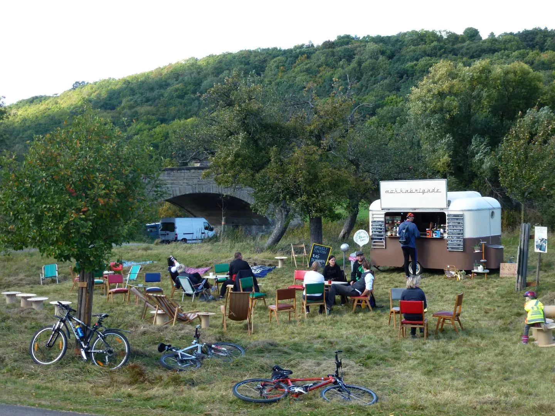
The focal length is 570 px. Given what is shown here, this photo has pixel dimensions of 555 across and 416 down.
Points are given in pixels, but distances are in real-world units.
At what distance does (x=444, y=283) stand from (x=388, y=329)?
4838mm

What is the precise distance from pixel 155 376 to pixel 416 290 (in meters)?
4.69

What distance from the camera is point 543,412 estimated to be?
19.1 ft

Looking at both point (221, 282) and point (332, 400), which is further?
point (221, 282)

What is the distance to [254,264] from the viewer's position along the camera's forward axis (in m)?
18.0

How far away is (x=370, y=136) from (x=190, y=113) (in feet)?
120

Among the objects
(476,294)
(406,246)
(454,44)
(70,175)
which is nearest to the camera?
(70,175)

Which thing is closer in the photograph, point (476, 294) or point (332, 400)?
point (332, 400)

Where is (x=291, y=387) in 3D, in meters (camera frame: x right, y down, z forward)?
(0.16, 2.02, 6.38)

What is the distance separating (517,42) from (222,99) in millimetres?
41580

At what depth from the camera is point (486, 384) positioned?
6.93 metres

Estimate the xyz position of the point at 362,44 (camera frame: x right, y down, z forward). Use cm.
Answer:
(1030, -1993, 6894)

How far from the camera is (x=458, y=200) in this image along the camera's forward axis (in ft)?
49.8

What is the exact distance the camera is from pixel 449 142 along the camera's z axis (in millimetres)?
27547

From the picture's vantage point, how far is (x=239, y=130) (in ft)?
65.0

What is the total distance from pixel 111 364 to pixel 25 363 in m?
1.15

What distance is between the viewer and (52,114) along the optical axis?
168ft

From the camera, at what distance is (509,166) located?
14156 mm

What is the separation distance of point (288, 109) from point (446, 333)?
13545 millimetres

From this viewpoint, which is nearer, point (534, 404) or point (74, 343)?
point (534, 404)

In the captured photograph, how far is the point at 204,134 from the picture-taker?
72.0 feet

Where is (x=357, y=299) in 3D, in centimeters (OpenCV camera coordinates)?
(162, 187, 1152)

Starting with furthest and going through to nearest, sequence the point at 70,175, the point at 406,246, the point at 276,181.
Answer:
the point at 276,181
the point at 406,246
the point at 70,175
